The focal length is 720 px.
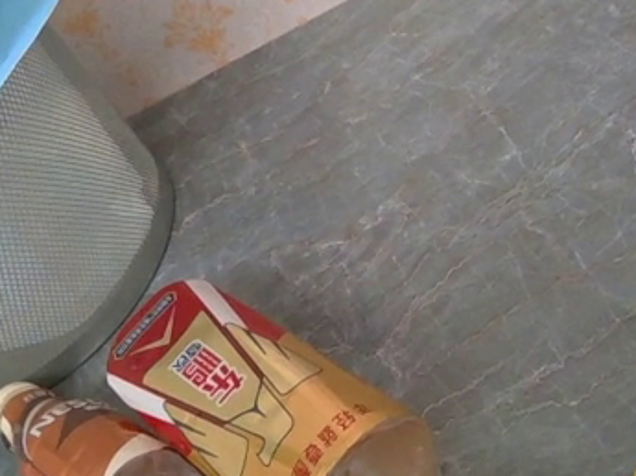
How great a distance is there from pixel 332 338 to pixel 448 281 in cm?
6.1

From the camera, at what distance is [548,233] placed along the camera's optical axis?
1.073 feet

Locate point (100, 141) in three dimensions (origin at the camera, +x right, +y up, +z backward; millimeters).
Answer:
(-130, 58, -419)

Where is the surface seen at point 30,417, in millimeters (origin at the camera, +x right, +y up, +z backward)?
(-137, -86, -335)

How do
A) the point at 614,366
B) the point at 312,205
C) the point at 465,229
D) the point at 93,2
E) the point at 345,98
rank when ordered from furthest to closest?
the point at 93,2 → the point at 345,98 → the point at 312,205 → the point at 465,229 → the point at 614,366

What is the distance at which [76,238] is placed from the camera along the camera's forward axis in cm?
39.3

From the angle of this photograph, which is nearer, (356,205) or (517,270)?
(517,270)

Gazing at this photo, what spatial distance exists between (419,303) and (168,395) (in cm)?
12.2

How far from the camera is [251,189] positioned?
0.446m

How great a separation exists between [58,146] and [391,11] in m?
0.241

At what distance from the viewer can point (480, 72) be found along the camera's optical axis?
409 millimetres

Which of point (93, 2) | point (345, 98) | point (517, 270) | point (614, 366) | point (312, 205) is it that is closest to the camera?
point (614, 366)

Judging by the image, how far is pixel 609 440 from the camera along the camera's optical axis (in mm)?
265

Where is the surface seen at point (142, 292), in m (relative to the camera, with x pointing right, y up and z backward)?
(-0.107, -0.033, -0.436)

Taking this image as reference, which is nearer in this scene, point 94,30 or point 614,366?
point 614,366

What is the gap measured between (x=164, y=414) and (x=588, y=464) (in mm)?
158

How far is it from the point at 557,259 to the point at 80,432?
218mm

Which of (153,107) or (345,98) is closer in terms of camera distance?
(345,98)

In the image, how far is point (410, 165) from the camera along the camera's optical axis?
392 millimetres

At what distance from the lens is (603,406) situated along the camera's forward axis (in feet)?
0.892

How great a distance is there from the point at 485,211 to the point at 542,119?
5.9 cm

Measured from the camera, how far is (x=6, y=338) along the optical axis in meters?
0.370

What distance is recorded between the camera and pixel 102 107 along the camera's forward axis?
0.441m
